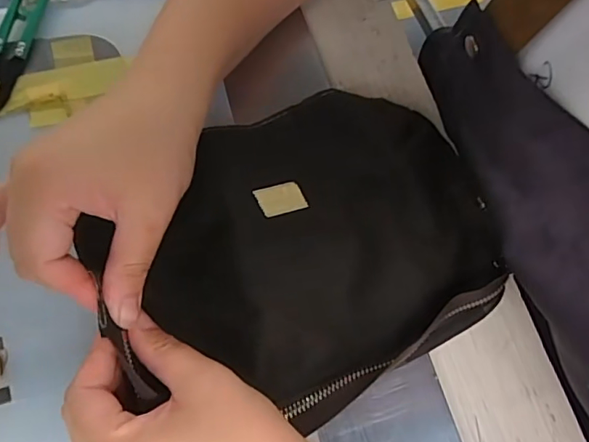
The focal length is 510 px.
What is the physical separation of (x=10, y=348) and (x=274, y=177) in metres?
0.17

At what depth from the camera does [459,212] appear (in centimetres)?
31.5

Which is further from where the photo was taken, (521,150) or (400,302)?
(400,302)

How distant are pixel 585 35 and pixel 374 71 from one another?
0.15 meters

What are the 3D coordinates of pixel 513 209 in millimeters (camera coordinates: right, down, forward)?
(112, -6, 264)

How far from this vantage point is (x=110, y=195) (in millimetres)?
216

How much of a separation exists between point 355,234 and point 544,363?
0.13m

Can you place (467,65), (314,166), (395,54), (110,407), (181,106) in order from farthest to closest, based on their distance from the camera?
(395,54) → (314,166) → (467,65) → (181,106) → (110,407)

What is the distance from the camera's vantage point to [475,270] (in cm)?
29.6

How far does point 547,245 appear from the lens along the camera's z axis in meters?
0.25

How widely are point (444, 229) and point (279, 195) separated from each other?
0.10 metres

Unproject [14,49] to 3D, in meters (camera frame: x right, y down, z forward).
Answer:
(-0.175, -0.107, 0.313)

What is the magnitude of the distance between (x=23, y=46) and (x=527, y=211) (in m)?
0.31

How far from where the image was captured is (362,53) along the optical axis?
0.36 meters

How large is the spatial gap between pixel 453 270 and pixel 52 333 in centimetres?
22.4

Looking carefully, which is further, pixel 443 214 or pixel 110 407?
pixel 443 214

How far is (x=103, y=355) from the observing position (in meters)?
0.22

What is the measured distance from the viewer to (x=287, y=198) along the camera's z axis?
0.969 ft

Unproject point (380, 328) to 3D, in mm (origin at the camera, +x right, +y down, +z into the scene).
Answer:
(47, 59, 277)

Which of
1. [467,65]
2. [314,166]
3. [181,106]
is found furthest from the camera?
[314,166]

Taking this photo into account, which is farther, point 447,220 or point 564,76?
point 447,220

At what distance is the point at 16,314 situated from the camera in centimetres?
26.6

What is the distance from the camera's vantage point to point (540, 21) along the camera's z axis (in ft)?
0.78
